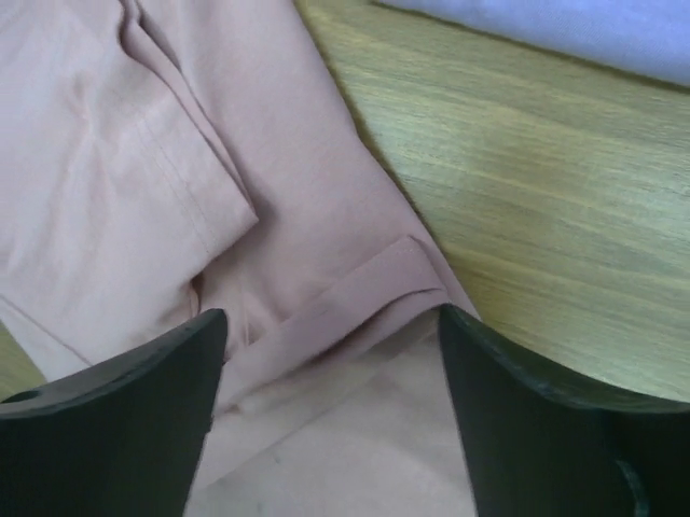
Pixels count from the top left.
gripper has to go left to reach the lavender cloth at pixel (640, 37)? no
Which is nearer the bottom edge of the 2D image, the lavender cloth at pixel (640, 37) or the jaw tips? the jaw tips
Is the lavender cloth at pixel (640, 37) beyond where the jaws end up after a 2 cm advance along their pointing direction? yes
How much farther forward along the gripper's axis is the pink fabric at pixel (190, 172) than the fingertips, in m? 0.085
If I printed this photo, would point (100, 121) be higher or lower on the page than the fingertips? higher
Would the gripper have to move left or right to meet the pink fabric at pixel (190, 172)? left
